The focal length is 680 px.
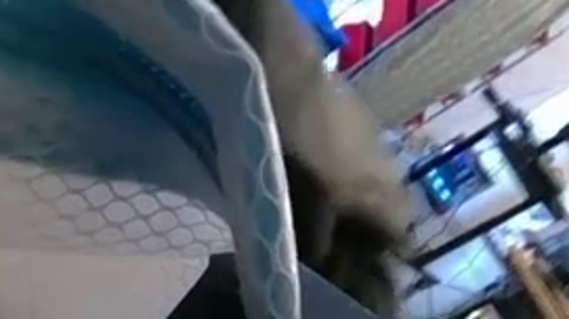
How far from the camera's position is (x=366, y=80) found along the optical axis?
4433 mm

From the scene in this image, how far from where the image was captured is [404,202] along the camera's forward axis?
2.051 ft

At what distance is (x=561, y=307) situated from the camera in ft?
10.485

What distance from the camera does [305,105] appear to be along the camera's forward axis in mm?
511

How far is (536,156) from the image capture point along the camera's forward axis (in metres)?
3.649

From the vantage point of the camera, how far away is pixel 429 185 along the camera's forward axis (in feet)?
13.845

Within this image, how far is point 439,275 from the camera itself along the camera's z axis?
3.872m

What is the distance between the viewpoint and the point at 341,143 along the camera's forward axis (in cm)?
54.4

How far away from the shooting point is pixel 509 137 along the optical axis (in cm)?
373.2
